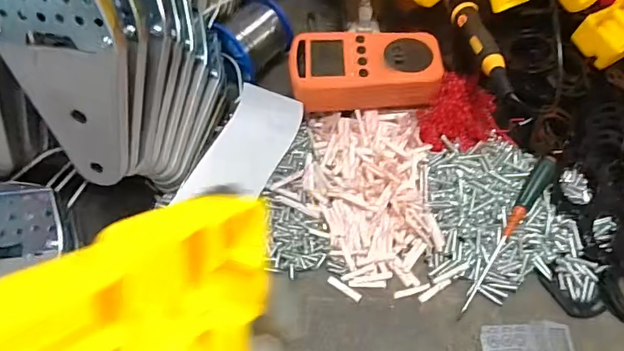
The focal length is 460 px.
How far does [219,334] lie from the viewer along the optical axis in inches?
7.08

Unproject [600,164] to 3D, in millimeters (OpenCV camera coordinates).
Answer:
(248, -9, 367)

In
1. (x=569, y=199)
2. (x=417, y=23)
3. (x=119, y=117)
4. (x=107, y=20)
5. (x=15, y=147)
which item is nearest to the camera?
(x=107, y=20)

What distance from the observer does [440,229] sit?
14.08 inches

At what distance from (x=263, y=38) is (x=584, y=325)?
0.368m

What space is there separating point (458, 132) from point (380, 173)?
0.258ft

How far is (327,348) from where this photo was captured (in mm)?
324

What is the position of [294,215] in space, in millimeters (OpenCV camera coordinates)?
(-12, 33, 376)

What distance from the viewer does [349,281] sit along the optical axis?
35.0 cm

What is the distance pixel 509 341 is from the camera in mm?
319

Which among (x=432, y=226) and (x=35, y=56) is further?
(x=432, y=226)

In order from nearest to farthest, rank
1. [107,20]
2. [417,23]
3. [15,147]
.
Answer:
[107,20] → [15,147] → [417,23]

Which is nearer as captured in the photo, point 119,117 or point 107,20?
point 107,20

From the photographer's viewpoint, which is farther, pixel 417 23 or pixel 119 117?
pixel 417 23

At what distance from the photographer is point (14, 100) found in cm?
31.3

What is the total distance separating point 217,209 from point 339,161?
8.47 inches

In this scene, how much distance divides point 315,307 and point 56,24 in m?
0.235

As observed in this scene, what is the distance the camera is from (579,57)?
1.340 feet

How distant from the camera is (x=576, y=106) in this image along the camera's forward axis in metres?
0.397

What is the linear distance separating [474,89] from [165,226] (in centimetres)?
32.2

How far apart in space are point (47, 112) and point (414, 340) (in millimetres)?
282

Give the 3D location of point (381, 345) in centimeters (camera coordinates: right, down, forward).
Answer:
(5.2, 12.6, 32.6)

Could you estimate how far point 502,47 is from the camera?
1.365ft
